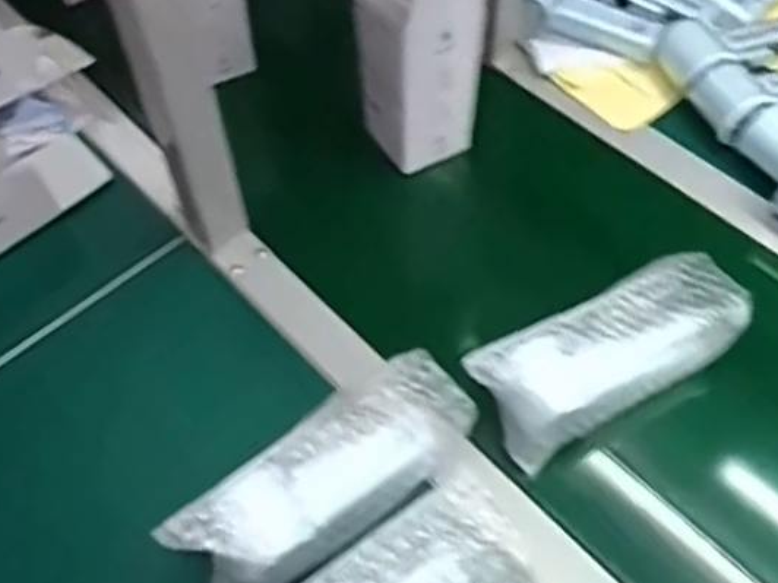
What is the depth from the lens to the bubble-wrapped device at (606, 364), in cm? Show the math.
Edges: (499, 420), (748, 291)
True size across the line of sight ≈ 20.5 cm
Size in the image = √((748 − 499)² + (420 − 291)²) = 280 px
Focal length ≈ 850 px
Depth = focal length × true size ÷ size in the image = 850 × 20.5 ÷ 280 = 62.2 cm
